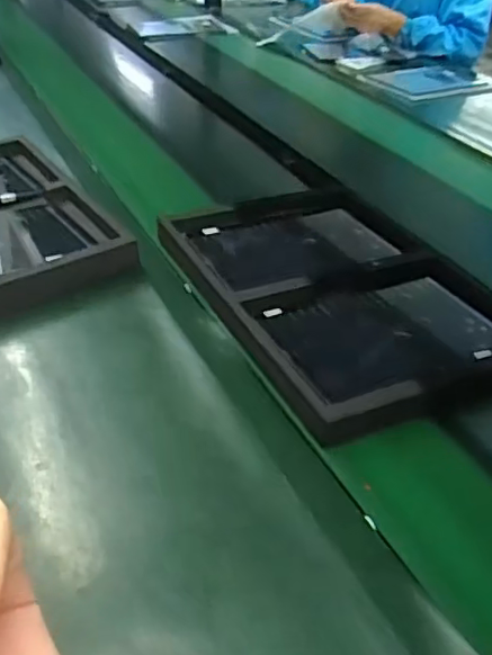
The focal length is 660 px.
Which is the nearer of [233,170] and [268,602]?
[268,602]

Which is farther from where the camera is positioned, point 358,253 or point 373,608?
point 358,253

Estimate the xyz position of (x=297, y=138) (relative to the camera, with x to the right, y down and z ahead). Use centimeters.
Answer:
(14.6, -53.5, 193.4)

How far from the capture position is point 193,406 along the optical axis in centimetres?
63.2

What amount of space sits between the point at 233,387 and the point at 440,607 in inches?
11.15

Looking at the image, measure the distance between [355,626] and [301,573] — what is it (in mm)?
55

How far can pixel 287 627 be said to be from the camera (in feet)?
1.51

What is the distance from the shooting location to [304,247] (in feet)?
2.83

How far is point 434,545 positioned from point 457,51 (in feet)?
4.82

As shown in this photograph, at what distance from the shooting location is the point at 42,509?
52.5cm

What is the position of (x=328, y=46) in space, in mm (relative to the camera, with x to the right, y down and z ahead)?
(208, -714, 1751)

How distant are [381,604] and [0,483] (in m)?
0.32

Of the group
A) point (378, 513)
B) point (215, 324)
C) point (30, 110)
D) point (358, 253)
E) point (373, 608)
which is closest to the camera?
point (373, 608)

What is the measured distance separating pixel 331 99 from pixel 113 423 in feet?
4.35

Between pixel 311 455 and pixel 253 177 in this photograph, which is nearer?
pixel 311 455

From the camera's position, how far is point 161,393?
0.65 m

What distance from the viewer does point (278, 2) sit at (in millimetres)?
2082

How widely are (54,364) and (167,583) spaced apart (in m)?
0.28

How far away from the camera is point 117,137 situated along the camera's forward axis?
3.926ft

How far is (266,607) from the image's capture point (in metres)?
0.47

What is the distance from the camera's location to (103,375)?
0.67 metres

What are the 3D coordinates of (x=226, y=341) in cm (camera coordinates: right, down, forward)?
(-2.1, 1.6, 71.9)

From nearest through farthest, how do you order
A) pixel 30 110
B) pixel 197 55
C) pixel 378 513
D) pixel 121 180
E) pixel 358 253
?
pixel 378 513 → pixel 358 253 → pixel 121 180 → pixel 30 110 → pixel 197 55
